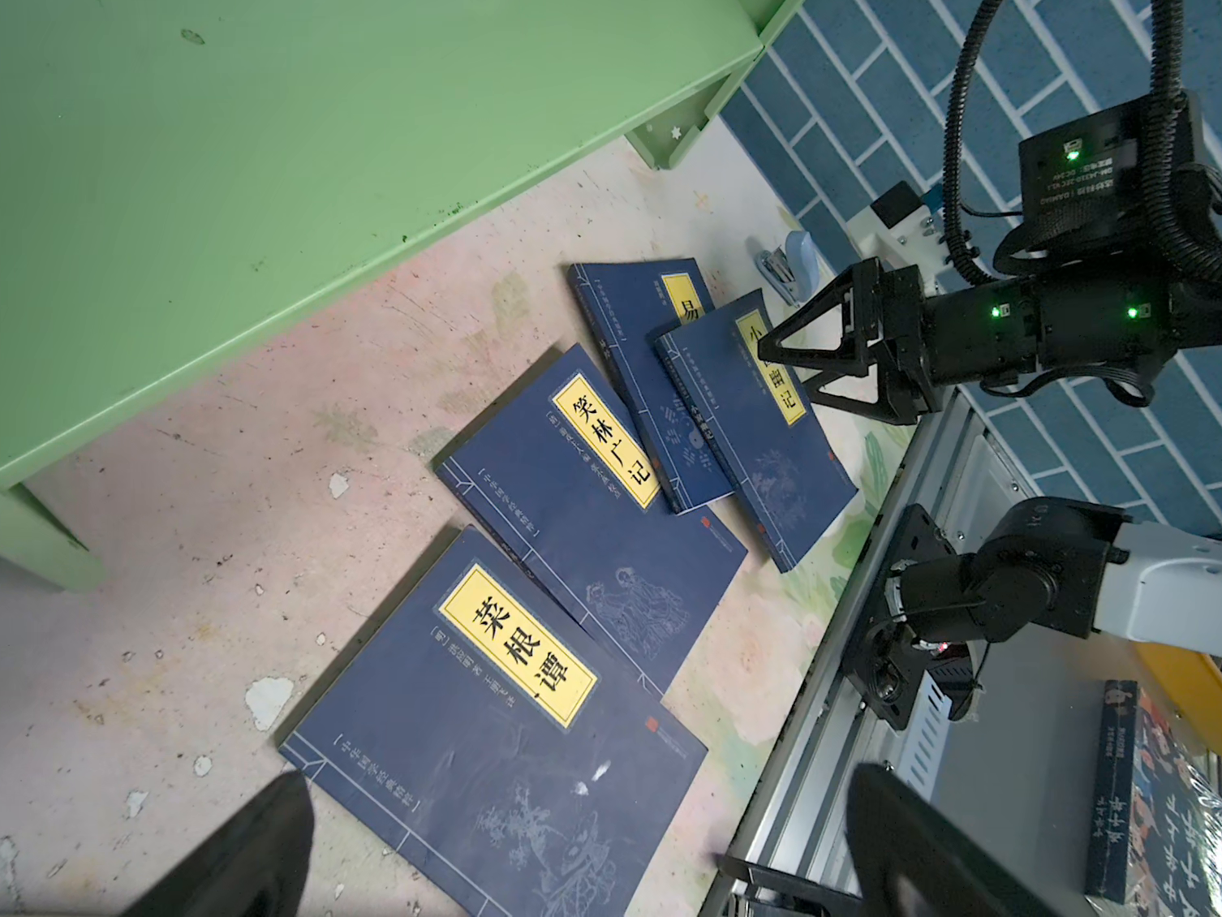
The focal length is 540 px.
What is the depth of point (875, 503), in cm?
51.0
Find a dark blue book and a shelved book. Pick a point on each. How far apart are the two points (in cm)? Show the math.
Dark blue book: pixel (481, 736), depth ≈ 27.4 cm
Shelved book: pixel (552, 472), depth ≈ 34.0 cm
Gap in the image plane ≈ 12.7 cm
Depth gap = 34.0 − 27.4 = 6.6 cm
Straight-line distance = √(gap in the image plane² + depth gap²) = √(12.7² + 6.6²) = 14.3 cm
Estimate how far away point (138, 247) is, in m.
0.161
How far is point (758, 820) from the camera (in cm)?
35.0
